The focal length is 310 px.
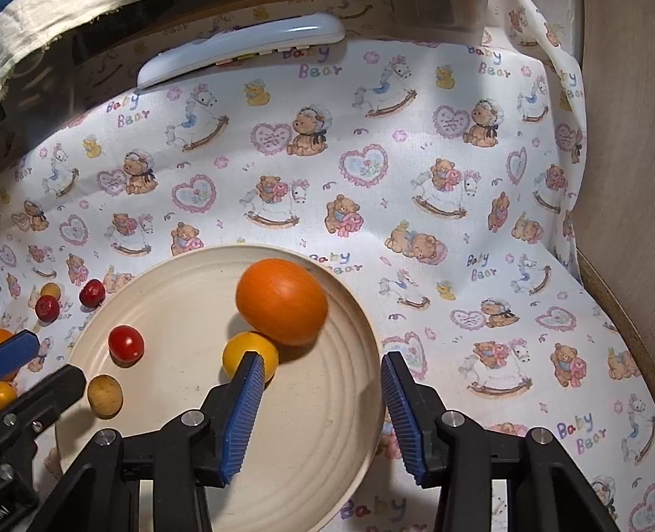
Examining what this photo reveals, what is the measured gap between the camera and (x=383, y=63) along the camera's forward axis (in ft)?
0.56

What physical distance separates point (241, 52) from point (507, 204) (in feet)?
0.74

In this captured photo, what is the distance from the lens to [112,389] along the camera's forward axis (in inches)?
5.37

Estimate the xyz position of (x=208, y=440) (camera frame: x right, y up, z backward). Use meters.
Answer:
(-0.031, -0.046, -0.068)

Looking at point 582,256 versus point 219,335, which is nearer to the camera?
point 219,335

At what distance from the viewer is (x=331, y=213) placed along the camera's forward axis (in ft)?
0.79

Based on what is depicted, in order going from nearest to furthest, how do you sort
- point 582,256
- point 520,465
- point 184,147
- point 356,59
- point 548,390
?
point 520,465
point 548,390
point 356,59
point 184,147
point 582,256

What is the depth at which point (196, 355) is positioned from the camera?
0.548 feet

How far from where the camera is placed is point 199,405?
144 millimetres

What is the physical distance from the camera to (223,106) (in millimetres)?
177

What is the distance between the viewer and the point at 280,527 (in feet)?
0.30

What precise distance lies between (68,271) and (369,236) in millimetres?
297

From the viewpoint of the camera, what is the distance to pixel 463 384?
15.4 centimetres

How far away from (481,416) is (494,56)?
24.3cm

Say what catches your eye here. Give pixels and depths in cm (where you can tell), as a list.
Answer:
- wooden board [651, 166]
- red cherry tomato [126, 343]: 16.0 cm
- brown round fruit [105, 395]: 13.2 cm
- cream plate [303, 443]: 12.8 cm
- small yellow fruit [242, 350]
- tiny yellow fruit [3, 395]

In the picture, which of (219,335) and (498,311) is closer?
(219,335)

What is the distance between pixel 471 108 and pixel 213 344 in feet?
0.78

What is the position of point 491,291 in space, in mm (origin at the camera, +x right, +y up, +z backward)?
(135, -20, -229)
